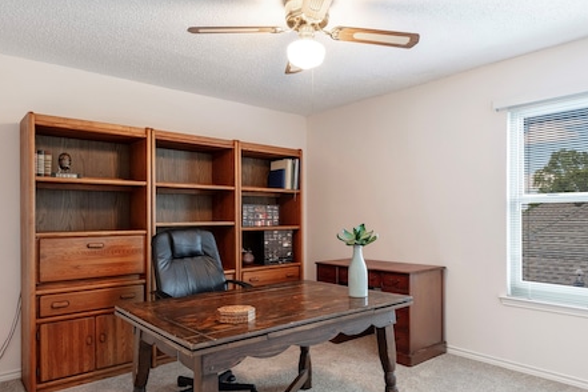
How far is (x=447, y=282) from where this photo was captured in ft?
11.7

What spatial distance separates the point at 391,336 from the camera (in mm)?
2211

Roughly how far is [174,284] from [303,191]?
2.13m

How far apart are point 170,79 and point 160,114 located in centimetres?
35

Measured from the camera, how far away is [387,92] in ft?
13.4

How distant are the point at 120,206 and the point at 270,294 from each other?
184 centimetres

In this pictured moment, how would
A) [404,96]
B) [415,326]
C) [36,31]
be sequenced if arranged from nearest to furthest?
[36,31]
[415,326]
[404,96]

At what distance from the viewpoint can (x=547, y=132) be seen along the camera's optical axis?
3096 millimetres

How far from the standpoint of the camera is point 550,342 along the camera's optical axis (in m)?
2.91

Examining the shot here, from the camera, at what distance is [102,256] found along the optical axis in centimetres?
303

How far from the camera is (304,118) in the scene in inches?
199

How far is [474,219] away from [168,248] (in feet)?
7.84

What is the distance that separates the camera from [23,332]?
3003mm

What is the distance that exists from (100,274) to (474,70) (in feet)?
10.8

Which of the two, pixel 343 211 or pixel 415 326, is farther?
pixel 343 211

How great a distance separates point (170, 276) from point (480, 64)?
2.83 metres

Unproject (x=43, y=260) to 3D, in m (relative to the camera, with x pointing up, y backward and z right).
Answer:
(-0.43, -2.80, -1.66)

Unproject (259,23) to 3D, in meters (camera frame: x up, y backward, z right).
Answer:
(1.07, -2.67, -0.21)

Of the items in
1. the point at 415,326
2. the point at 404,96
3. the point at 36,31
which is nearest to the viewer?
the point at 36,31

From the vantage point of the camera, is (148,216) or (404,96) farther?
(404,96)

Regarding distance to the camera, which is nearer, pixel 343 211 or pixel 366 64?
pixel 366 64

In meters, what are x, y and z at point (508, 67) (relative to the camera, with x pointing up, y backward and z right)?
(0.98, -3.24, 1.64)

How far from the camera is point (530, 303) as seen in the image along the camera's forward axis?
3.03 m
